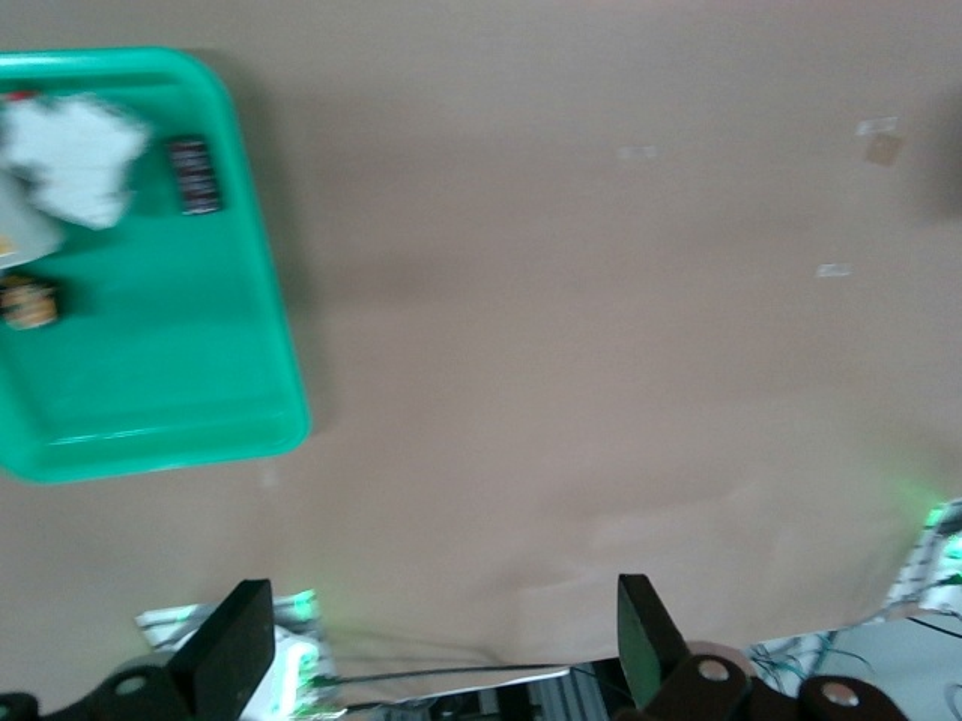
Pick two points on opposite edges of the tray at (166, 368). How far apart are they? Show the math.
Real size: about 19.0 cm
Opposite edges: (23, 267), (270, 260)
Size in pixels = sqrt((270 - 23)^2 + (267 - 260)^2) = 247 px
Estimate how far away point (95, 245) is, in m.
0.440
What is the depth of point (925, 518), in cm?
79.0
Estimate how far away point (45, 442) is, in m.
0.515
